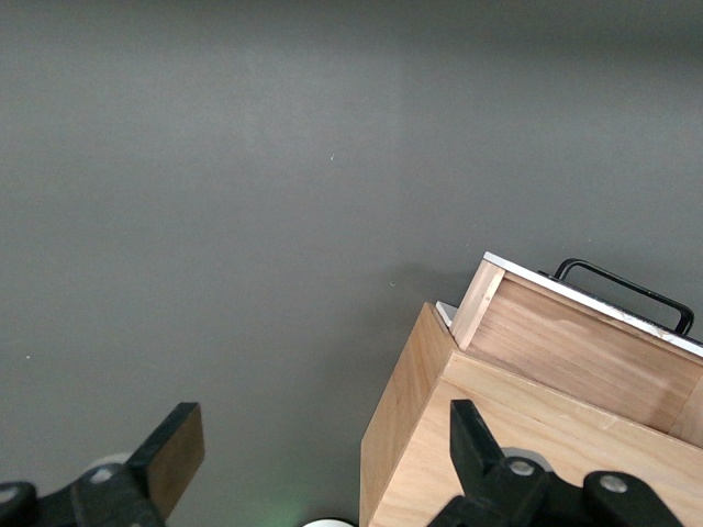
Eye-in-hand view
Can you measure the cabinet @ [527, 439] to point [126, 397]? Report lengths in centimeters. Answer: 60.6
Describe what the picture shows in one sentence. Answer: A light wooden box-like piece of furniture with an open drawer and a black handle sits against a plain grey surface, with two dark gripper fingers at the bottom of the view.
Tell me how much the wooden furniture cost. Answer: The photo can't show its price.
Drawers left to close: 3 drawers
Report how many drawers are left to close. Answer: 3 drawers.
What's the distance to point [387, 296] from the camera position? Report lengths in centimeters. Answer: 64.6
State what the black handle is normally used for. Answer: Pulling the drawer open or pushing it closed.
